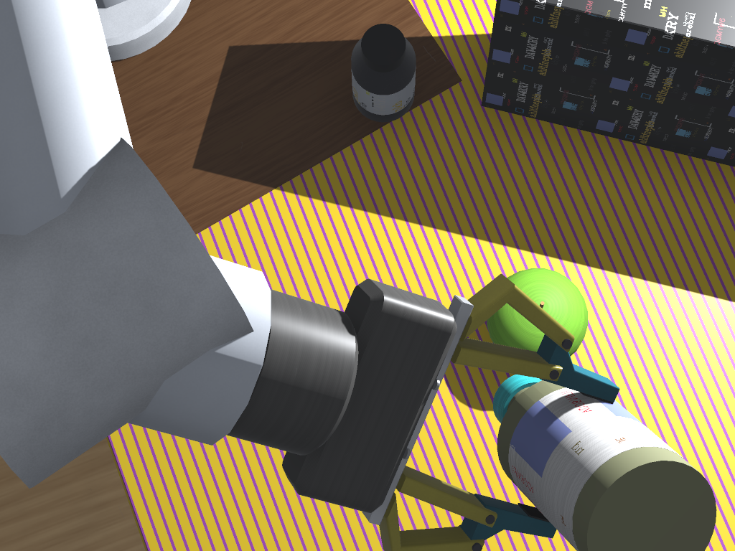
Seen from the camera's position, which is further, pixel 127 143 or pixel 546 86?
pixel 546 86

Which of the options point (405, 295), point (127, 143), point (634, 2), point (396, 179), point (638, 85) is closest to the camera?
point (127, 143)

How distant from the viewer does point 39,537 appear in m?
1.825

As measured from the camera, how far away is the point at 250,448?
3.989 ft

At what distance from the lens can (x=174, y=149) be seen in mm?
1272

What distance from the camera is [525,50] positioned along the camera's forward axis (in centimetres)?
116.3

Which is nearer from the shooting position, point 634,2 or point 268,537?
point 634,2

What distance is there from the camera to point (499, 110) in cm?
127.8

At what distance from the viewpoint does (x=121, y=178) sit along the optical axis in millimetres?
697

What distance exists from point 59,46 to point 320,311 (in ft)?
0.511

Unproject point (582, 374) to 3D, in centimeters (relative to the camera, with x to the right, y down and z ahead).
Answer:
(9.7, 4.5, 80.8)

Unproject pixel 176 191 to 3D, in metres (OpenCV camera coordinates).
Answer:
(-0.135, -0.059, 1.264)

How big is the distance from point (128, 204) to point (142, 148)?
1.937 feet

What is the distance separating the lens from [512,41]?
45.46 inches

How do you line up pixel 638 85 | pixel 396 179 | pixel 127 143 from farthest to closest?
1. pixel 396 179
2. pixel 638 85
3. pixel 127 143

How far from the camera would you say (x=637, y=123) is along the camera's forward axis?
4.046 ft

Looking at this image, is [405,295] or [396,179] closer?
[405,295]

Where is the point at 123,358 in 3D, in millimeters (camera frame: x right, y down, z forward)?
(-94, 32, 690)

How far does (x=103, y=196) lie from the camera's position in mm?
694

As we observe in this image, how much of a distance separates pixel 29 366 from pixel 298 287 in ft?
1.882

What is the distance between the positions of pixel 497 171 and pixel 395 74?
0.369 ft

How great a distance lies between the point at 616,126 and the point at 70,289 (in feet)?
2.122

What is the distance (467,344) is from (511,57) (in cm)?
43.0
